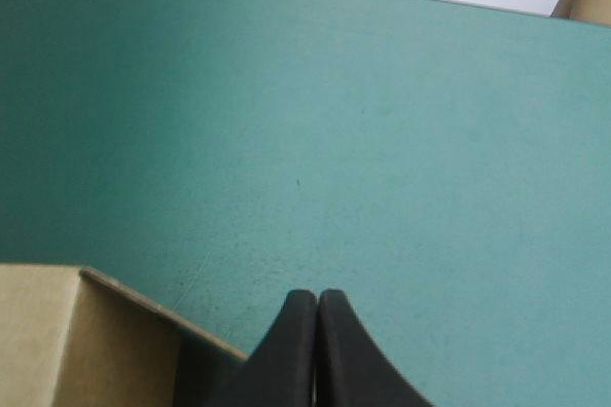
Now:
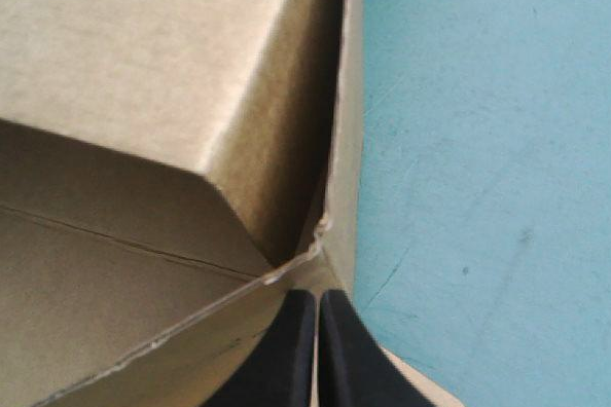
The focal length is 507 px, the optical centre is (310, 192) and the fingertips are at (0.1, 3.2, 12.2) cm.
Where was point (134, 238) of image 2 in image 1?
out of view
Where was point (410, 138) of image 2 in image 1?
[221, 313]
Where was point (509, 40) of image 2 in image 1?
[283, 210]
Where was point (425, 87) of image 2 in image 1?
[225, 265]
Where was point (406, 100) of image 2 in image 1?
[212, 279]
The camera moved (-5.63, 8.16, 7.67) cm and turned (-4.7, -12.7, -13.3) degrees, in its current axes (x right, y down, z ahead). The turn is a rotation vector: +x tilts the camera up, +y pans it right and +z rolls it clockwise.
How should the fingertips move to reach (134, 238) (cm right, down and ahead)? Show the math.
In image 1: out of view, so can't triangulate
Depth by eye ≈ 28.1 cm
Right of the camera = (x - centre x) · depth / focal length = (134 - 310) · 28.1 / 507 = -9.8 cm
Down from the camera = (y - centre y) · depth / focal length = (238 - 192) · 28.1 / 507 = 2.5 cm
From the fingertips = (right, down, depth) - fingertips = (-9.8, 2.5, 28.1) - (0.1, 3.2, 12.2) = (-9.9, -0.7, 15.9) cm
Between the fingers? no
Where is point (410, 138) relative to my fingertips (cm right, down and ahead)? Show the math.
In image 1: (221, 313)
Lens distortion: small
Without the rotation = (221, 313) rotated by (4.7, 12.7, 13.3) degrees = (314, 258)
Shift in y = 258 - 138 = 120 px
Pixels from centre = 258 - 192 = 66 px
Depth = (focal length · move down - pixels from centre · move ahead) / shift = (507 · 8.16 - 66 · 7.67) / 120 = (4137.12 - 506.22) / 120 = 3630.9 / 120 = 30.3 cm
Right of the camera = (x - centre x) · depth / focal length = (410 - 310) · 30.3 / 507 = 6.0 cm
Down from the camera = (y - centre y) · depth / focal length = (138 - 192) · 30.3 / 507 = -3.2 cm
From the fingertips = (right, down, depth) - fingertips = (6.0, -3.2, 30.3) - (0.1, 3.2, 12.2) = (5.9, -6.4, 18.1) cm
Between the fingers? no
